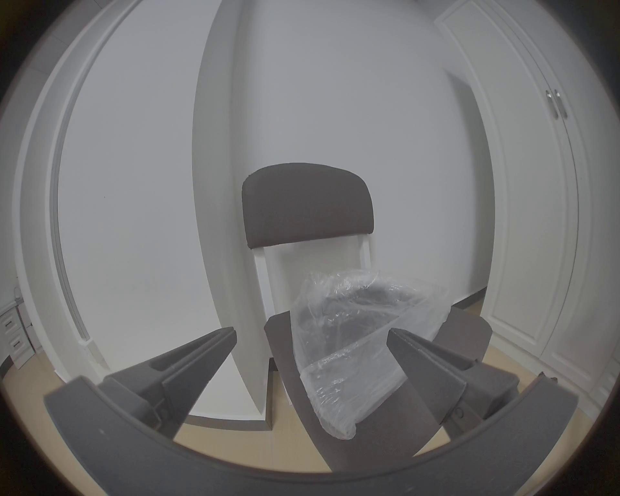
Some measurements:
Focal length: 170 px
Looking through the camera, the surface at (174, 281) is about 27 centimetres away.
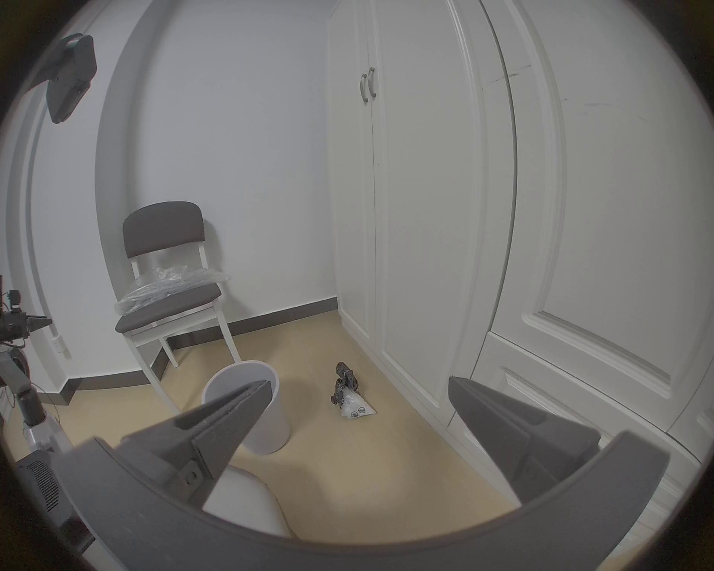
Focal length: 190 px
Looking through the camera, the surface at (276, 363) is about 85 centimetres away.
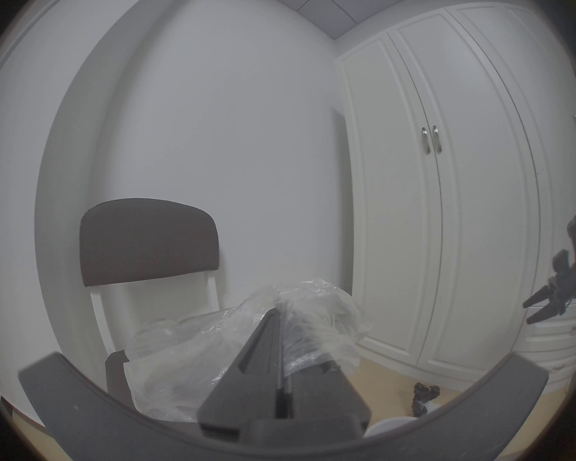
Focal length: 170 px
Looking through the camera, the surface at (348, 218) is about 113 centimetres away.
